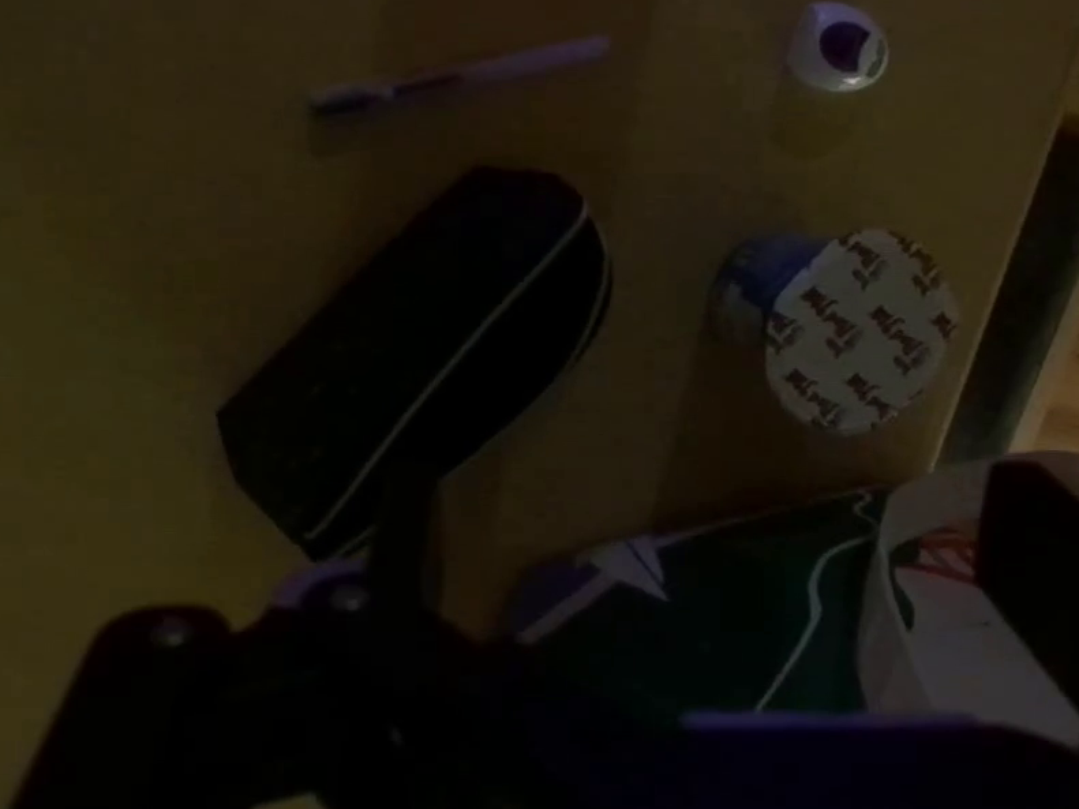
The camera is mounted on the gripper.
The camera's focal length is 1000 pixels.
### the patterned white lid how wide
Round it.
4 in

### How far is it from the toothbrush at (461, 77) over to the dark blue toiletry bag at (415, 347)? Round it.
6 in

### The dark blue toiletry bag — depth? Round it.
15 in

